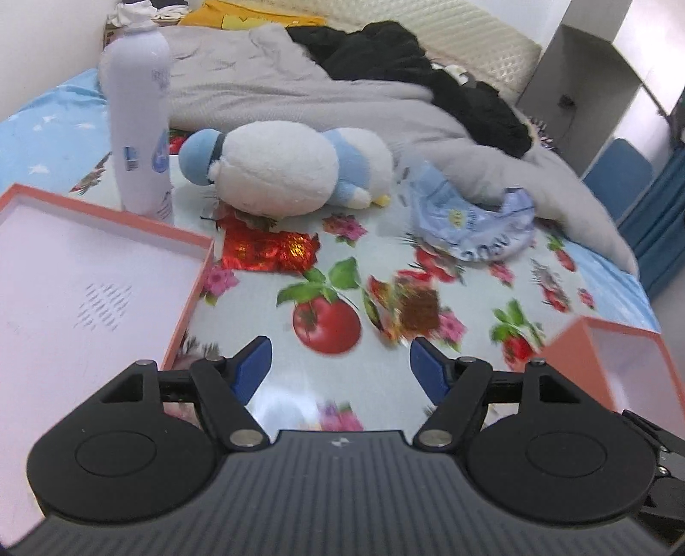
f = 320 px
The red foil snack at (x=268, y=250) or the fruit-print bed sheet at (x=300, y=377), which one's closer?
the fruit-print bed sheet
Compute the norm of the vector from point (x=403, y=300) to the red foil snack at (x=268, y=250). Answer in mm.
about 152 mm
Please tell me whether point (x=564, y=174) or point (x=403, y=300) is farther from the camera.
point (x=564, y=174)
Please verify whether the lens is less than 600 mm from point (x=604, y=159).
nope
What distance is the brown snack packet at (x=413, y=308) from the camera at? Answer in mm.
about 334 mm
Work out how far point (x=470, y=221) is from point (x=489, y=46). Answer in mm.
about 1572 mm
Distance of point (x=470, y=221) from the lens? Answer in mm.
about 451 mm
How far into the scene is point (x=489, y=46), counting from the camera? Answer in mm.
about 1313 mm
